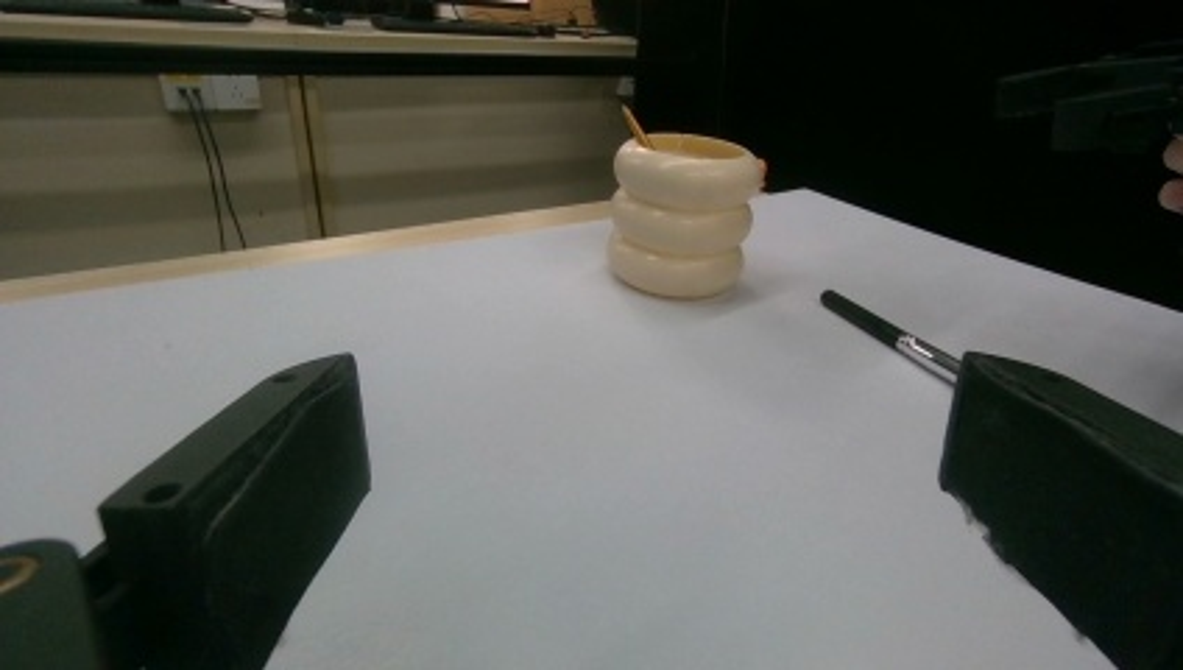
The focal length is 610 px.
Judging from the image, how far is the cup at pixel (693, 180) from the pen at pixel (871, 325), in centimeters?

15.5

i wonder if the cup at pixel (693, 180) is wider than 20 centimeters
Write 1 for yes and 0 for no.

0

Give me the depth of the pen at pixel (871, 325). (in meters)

0.406

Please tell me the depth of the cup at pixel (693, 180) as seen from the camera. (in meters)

0.388

